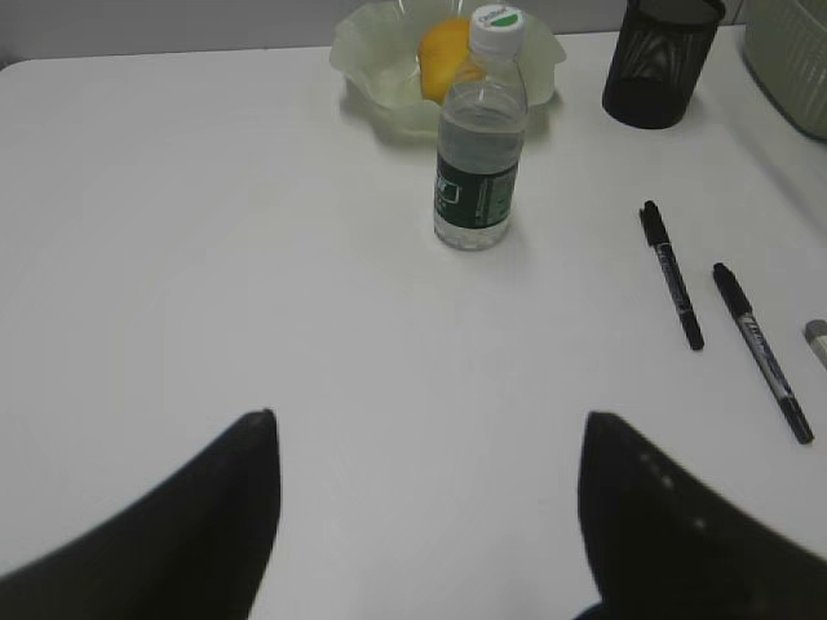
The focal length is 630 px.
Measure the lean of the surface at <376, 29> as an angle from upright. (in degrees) 40
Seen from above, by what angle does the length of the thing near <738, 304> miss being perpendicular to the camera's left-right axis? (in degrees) 5
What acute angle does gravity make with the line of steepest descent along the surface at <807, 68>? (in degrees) 5
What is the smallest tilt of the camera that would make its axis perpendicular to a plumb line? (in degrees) 51
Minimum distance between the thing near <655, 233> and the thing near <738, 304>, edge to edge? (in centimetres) 2.6
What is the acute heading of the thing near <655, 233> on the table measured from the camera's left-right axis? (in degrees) 88
